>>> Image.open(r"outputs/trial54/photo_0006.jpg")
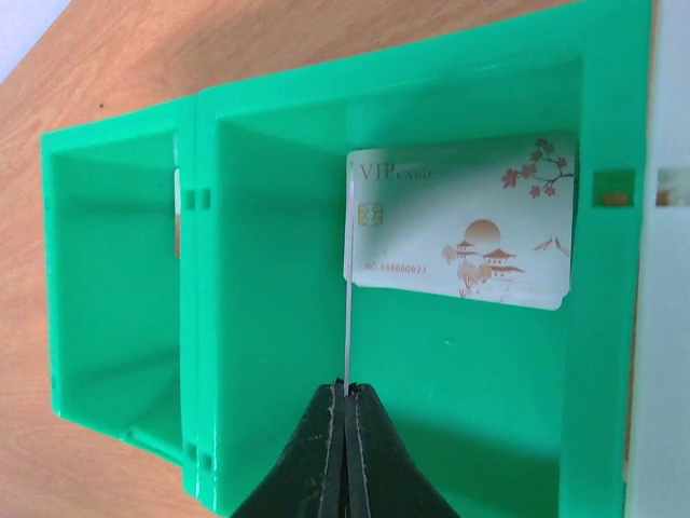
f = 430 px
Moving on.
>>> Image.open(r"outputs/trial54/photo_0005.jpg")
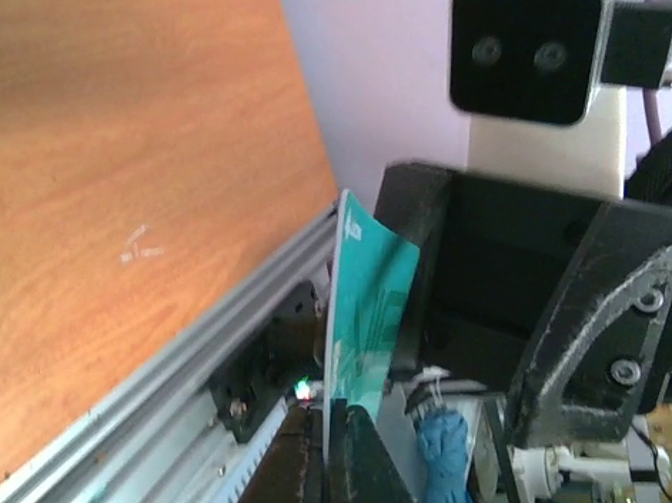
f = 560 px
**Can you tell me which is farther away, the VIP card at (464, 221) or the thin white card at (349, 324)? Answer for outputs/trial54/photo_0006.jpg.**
The thin white card

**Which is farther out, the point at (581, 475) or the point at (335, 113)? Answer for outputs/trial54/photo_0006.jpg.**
The point at (335, 113)

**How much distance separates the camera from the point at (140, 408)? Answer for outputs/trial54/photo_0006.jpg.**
0.244 m

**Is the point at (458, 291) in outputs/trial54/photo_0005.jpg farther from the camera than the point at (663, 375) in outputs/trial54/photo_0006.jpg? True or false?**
True

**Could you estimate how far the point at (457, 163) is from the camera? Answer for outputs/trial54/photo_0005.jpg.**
0.717 m

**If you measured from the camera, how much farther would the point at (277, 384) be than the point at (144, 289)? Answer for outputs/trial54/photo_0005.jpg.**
0.108 m

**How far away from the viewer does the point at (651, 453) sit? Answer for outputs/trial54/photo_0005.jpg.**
0.724 m

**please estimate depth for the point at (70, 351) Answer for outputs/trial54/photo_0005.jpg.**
0.345 m

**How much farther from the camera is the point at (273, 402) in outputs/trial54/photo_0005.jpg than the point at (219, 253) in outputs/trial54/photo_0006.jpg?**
0.376 m

